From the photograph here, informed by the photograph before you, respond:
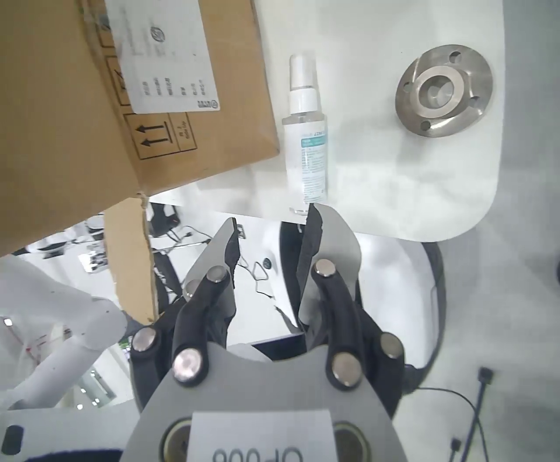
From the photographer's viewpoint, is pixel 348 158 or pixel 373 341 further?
pixel 348 158

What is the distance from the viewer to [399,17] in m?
0.129

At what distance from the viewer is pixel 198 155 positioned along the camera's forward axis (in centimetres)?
18.1

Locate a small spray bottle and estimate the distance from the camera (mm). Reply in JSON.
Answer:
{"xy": [305, 140], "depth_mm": 184}

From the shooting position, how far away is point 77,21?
4.47 inches

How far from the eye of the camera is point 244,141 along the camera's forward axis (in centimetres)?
21.3

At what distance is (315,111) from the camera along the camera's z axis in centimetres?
18.2

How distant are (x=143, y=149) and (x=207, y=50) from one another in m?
0.106

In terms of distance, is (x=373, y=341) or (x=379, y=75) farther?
(x=379, y=75)

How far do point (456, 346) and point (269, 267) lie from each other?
817 millimetres

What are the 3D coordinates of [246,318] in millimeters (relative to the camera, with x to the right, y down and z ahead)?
(-282, 1001, 2191)

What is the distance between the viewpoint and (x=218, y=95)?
18.7 centimetres

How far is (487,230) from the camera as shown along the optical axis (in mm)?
591

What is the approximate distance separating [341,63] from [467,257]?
80.5cm

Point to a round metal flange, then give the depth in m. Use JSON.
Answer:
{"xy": [443, 96], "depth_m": 0.123}

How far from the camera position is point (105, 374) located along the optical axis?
334.6 centimetres

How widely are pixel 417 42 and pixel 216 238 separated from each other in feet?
0.601

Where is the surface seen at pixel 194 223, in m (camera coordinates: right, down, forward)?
(-0.822, 0.005, 2.197)
